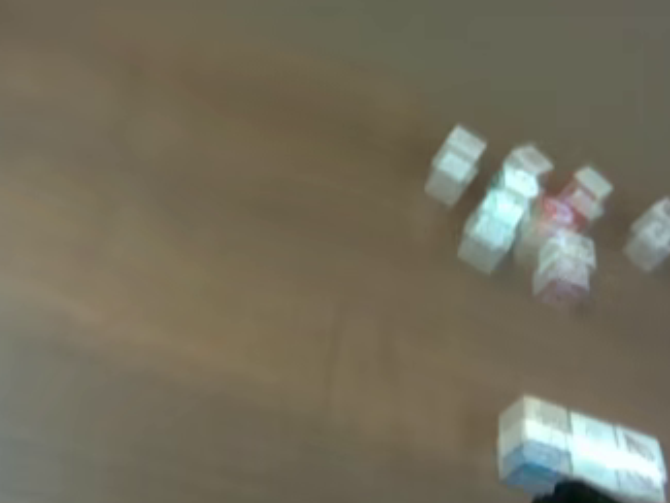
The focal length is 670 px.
Which is closest to the camera between the spot at pixel (499, 464) and the spot at pixel (120, 471)?
Answer: spot at pixel (120, 471)
Order the spot at pixel (196, 229) and the spot at pixel (324, 50) by distance to the camera: which is closest?
Answer: spot at pixel (196, 229)
Where along the depth axis is the spot at pixel (512, 3), counting from the camera? Answer in m.
Answer: 0.616
How far do you reckon the spot at pixel (512, 3) is from the spot at pixel (545, 273)? Answer in m.
Answer: 0.240
Which sits in front relative to the camera, the spot at pixel (545, 273) or the spot at pixel (514, 438)?
Answer: spot at pixel (514, 438)
Taking depth into account, what's the distance between the spot at pixel (120, 471) and the spot at pixel (514, 438)? Answer in m.
Answer: 0.238
Report the point-to-point distance between the spot at pixel (324, 50) and the spot at pixel (499, 464). Answer in m.
Answer: 0.417
